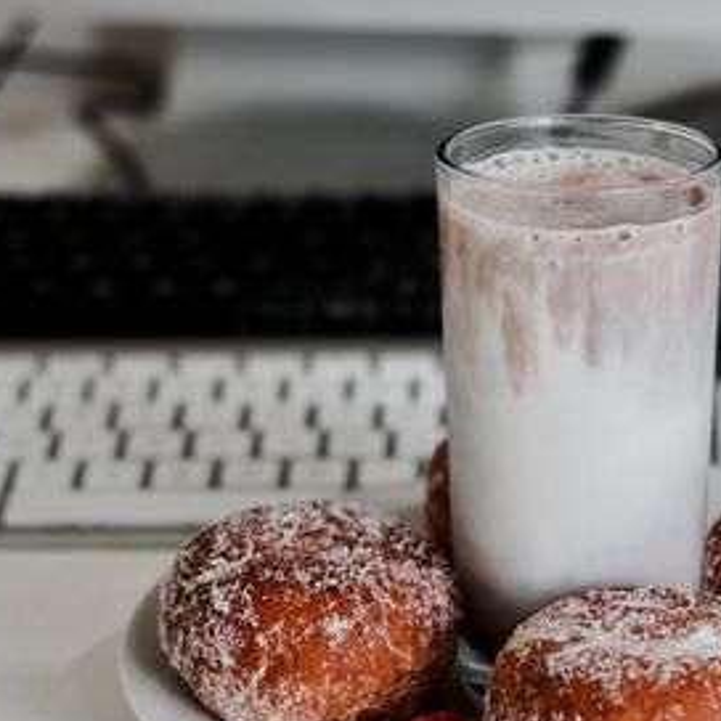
1. distance camera the tall drinking glass at [576, 353]
approximately 719 mm
2. From the tall drinking glass at [576, 353], how far is the keyboard key at [139, 507]?
approximately 197 mm
3. Give me the range from the camera to the keyboard key at [139, 507].
approximately 861 mm
